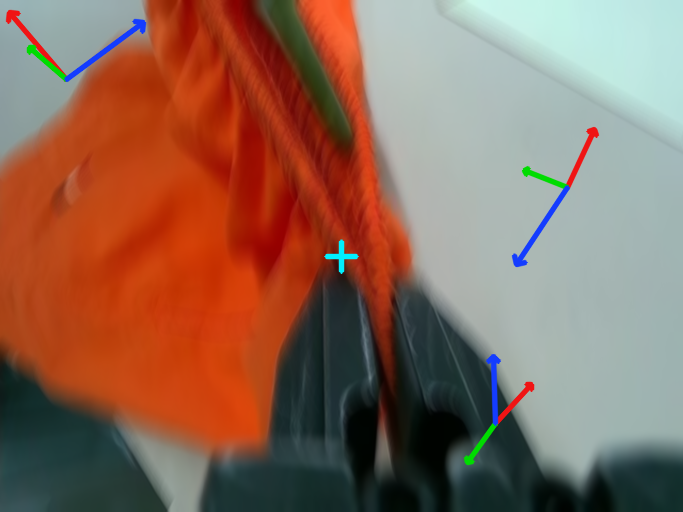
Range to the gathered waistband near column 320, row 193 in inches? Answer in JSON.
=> {"estimate_in": 3.5}
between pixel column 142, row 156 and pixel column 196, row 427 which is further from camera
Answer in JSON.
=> {"estimate": "pixel column 142, row 156"}
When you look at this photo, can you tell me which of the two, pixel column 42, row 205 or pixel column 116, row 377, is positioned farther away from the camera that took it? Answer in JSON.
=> {"estimate": "pixel column 42, row 205"}
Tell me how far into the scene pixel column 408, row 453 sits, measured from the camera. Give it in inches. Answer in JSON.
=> {"estimate_in": 2.5}
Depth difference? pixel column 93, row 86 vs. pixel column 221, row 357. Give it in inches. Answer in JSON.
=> {"estimate_in": 3.8}
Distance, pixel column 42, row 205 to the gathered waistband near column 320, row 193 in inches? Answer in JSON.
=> {"estimate_in": 9.7}
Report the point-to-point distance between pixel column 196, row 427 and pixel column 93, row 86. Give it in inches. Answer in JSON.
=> {"estimate_in": 9.8}
